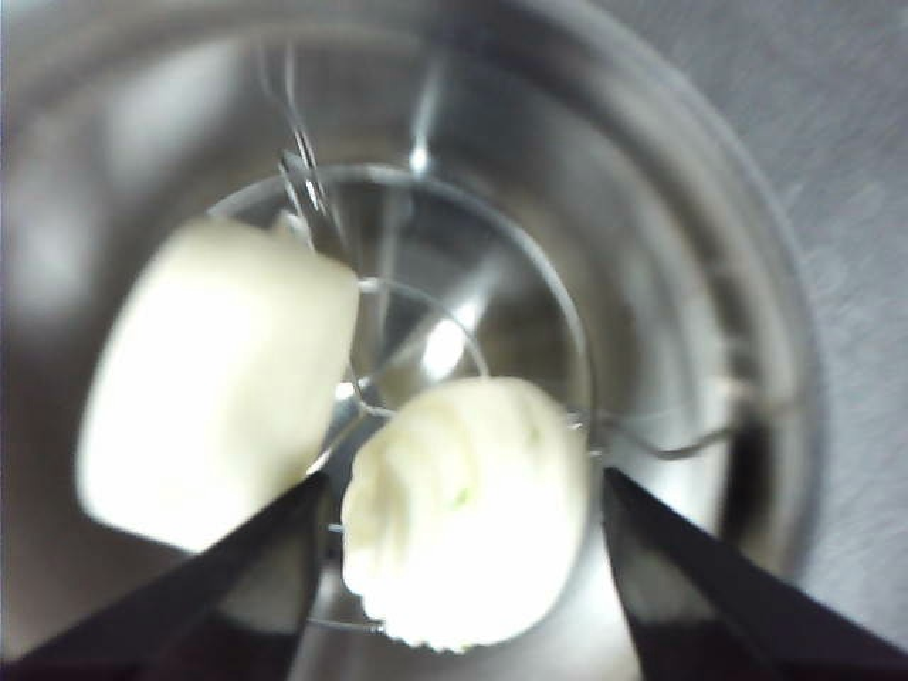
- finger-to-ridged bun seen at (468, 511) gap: 7 mm
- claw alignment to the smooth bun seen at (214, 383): 43 mm to the left, 26 mm up
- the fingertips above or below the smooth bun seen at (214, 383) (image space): below
